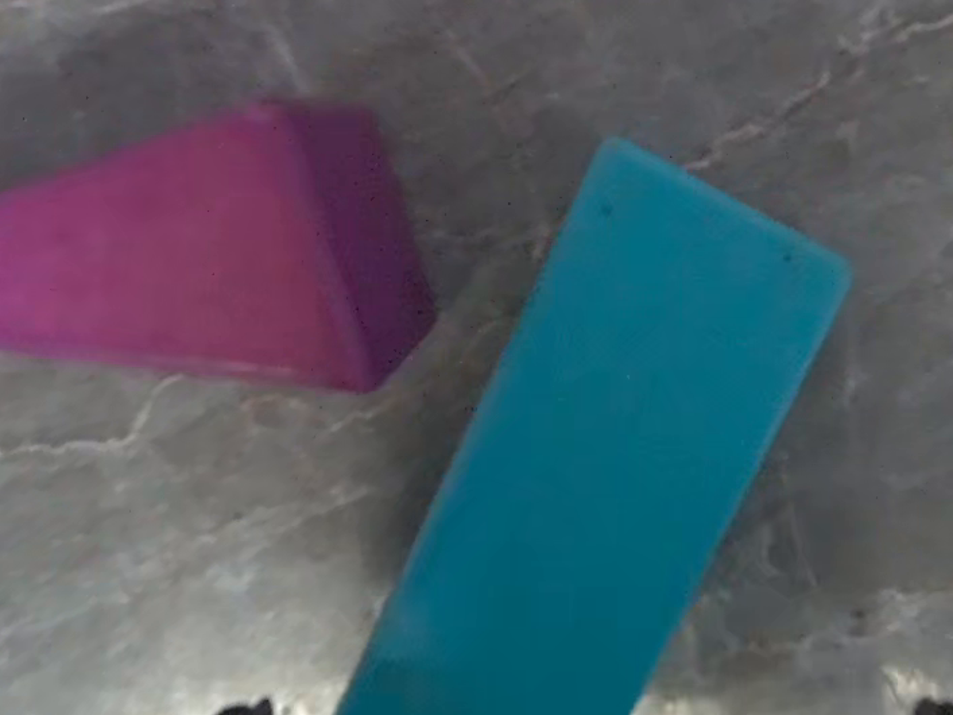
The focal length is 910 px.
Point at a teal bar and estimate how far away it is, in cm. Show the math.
Position in the image: (686, 302)
Opposite edges: (431, 510), (673, 632)
Apparent span = √((673 - 431)² + (632 - 510)²) = 271 px
Actual span ≈ 2.7 cm
Depth = focal length · actual span / apparent span = 910 · 2.7 / 271 = 9.1 cm
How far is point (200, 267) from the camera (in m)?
0.083
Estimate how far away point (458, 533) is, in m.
0.092
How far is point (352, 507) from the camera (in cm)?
11.4
